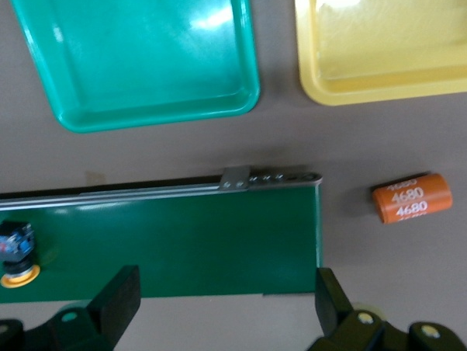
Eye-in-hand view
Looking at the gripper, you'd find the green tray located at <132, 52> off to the left in this shot.
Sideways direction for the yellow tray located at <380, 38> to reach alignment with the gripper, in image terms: left.
